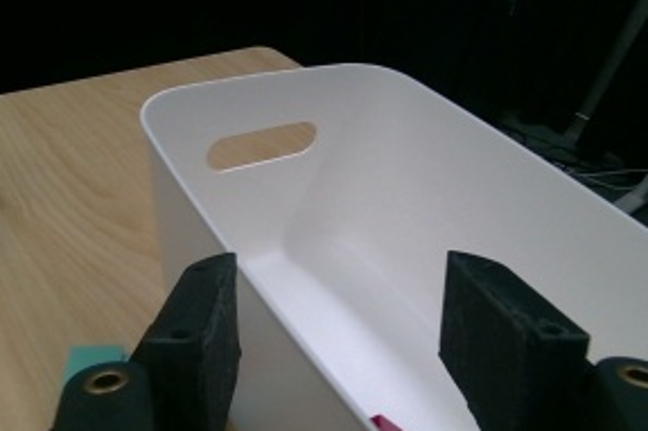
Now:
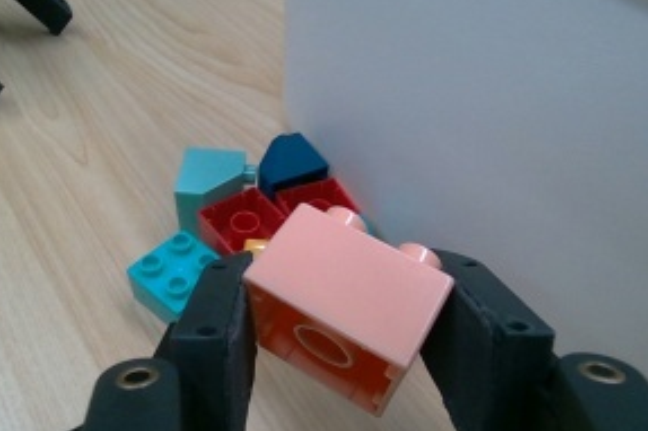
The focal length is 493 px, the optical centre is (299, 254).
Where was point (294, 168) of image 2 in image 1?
hidden
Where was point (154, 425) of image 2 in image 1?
on the gripper
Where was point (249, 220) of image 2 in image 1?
hidden
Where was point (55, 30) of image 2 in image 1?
out of view
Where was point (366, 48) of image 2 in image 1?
hidden
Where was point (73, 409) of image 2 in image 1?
out of view
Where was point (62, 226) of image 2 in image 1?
out of view
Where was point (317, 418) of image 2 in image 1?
out of view
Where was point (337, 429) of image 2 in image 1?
out of view
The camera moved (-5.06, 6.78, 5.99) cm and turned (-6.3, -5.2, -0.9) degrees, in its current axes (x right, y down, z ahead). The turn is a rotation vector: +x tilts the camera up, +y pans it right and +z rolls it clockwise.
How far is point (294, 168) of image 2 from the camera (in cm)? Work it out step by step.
Match in image 1: hidden, so can't triangulate
Estimated depth ≈ 23.1 cm
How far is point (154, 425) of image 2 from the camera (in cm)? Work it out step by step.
Match in image 1: it moves with the camera, so can't triangulate
Estimated depth ≈ 5.8 cm
